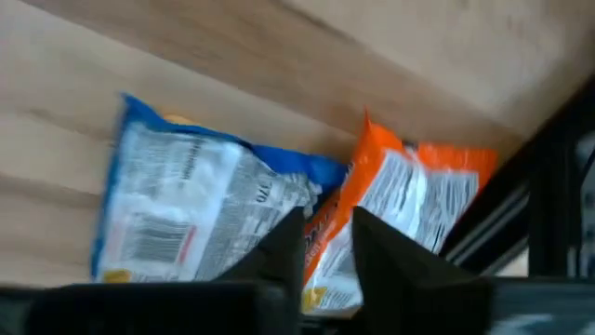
1. After turning this image 90 degrees to the left, is the orange plastic ramen packet at (416, 182) in the bottom or top half?
(A) top
(B) bottom
A
2. After turning the image 90 degrees clockwise, is the orange plastic ramen packet at (416, 182) above or below the blue-edged packet at (203, 190)?
(A) above
(B) below
B
